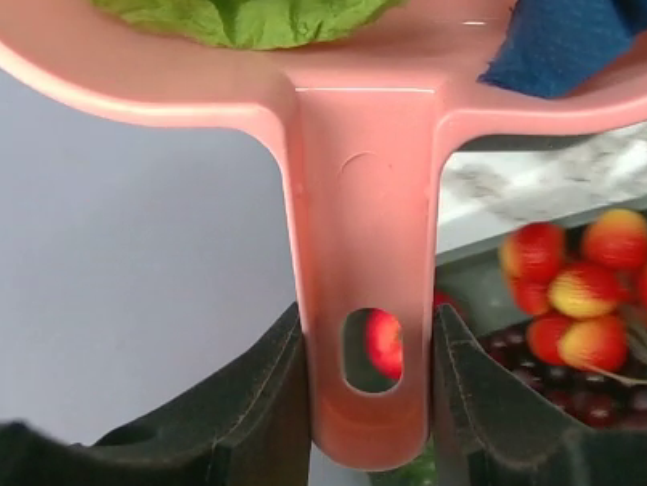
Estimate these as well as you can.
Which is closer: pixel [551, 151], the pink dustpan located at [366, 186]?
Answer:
pink dustpan located at [366, 186]
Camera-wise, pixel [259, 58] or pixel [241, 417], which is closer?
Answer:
pixel [241, 417]
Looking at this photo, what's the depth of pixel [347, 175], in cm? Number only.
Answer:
11.1
